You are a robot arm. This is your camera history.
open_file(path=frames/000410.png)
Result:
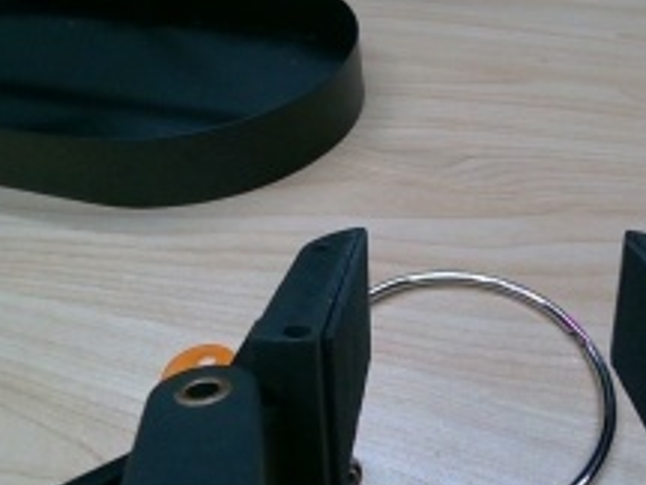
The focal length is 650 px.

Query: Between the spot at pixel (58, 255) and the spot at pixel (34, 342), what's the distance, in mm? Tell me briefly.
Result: Approximately 40 millimeters.
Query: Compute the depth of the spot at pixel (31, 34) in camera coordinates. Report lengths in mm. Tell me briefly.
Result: It's about 390 millimeters away.
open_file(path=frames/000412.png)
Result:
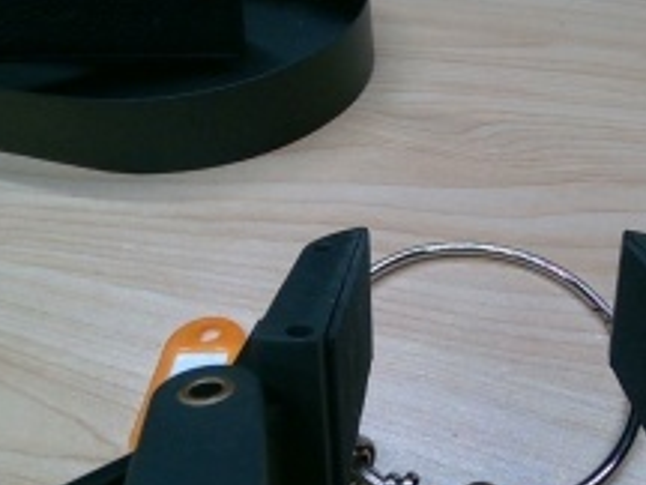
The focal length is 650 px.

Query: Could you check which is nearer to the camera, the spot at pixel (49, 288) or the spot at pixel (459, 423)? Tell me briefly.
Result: Pretty sure it's the spot at pixel (459, 423).
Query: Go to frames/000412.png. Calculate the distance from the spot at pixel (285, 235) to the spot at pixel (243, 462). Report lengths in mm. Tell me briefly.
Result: Looks like 153 millimeters.
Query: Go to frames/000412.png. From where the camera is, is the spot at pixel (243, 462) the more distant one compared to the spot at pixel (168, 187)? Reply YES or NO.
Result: NO
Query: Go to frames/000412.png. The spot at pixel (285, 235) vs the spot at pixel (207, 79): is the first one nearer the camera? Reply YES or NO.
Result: YES
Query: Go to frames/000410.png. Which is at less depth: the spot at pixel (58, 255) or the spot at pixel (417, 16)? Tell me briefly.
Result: The nearer one is the spot at pixel (58, 255).
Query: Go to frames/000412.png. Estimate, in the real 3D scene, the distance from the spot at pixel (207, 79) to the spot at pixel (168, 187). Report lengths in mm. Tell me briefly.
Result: The distance is about 69 millimeters.
